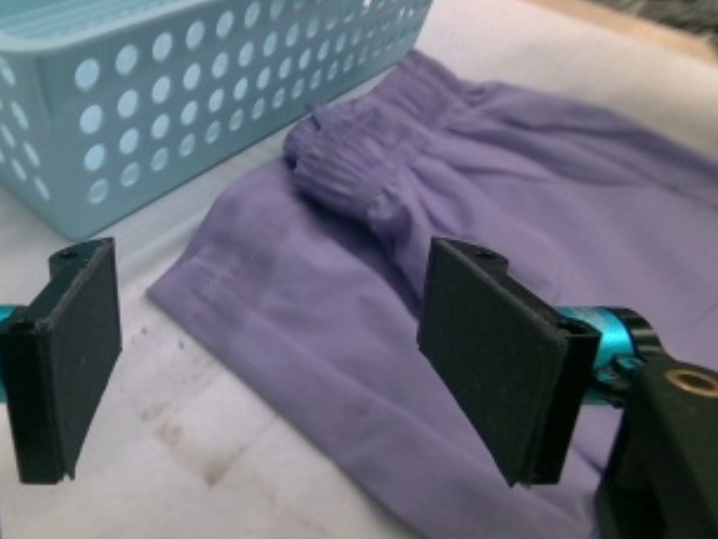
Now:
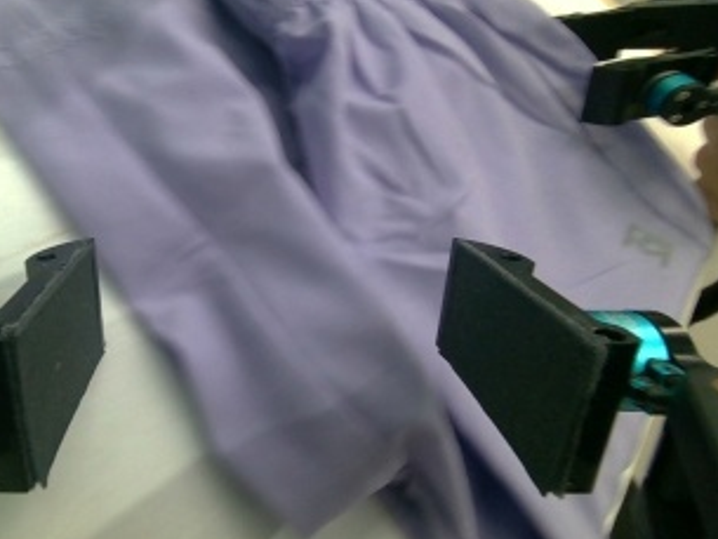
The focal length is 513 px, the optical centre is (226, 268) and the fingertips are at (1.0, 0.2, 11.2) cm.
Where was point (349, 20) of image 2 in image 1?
[415, 185]
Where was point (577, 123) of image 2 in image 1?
[639, 172]
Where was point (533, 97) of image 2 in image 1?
[589, 168]
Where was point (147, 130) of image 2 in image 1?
[307, 325]
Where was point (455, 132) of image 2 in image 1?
[530, 237]
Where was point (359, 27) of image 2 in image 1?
[423, 185]
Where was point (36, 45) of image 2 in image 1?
[216, 289]
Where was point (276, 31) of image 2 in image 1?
[368, 217]
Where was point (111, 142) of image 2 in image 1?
[286, 341]
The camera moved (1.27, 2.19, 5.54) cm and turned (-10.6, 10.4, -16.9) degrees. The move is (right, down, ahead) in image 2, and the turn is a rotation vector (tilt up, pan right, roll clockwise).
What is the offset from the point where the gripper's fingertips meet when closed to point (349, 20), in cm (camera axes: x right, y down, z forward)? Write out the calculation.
In image 1: (415, 185)
Lens distortion: small
With the camera's turn undone = (415, 185) rotated by (10.6, -10.4, 16.9) degrees = (350, 137)
Shift in y = 137 − 20 = 117 px
Pixels from centre = 137 − 268 = -131 px
Depth = (focal length × move down − pixels from centre × move ahead) ÷ shift = (513 × 2.19 − (-131) × 5.54) ÷ 117 = (1123.47 − (-725.74)) ÷ 117 = 1849.21 ÷ 117 = 15.8 cm
Right of the camera = (x − centre x) × depth ÷ focal length = (349 − 226) × 15.8 ÷ 513 = 3.8 cm
Down from the camera = (y − centre y) × depth ÷ focal length = (20 − 268) × 15.8 ÷ 513 = -7.6 cm
Offset = (right, down, depth) − fingertips = (3.8, -7.6, 15.8) − (1.0, 0.2, 11.2) = (2.8, -7.8, 4.6) cm
Would the fingertips close on that exact spot? no
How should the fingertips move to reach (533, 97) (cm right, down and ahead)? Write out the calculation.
In image 1: (589, 168)
Lens distortion: small
With the camera's turn undone = (589, 168) rotated by (10.6, -10.4, 16.9) degrees = (499, 174)
Shift in y = 174 − 97 = 77 px
Pixels from centre = 174 − 268 = -94 px
Depth = (focal length × move down − pixels from centre × move ahead) ÷ shift = (513 × 2.19 − (-94) × 5.54) ÷ 77 = (1123.47 − (-520.76)) ÷ 77 = 1644.23 ÷ 77 = 21.4 cm
Right of the camera ≈ 13.0 cm
Down from the camera ≈ -7.2 cm
Offset = (right, down, depth) − fingertips = (13.0, -7.2, 21.4) − (1.0, 0.2, 11.2) = (12.0, -7.4, 10.2) cm
Would the fingertips close on that exact spot? no
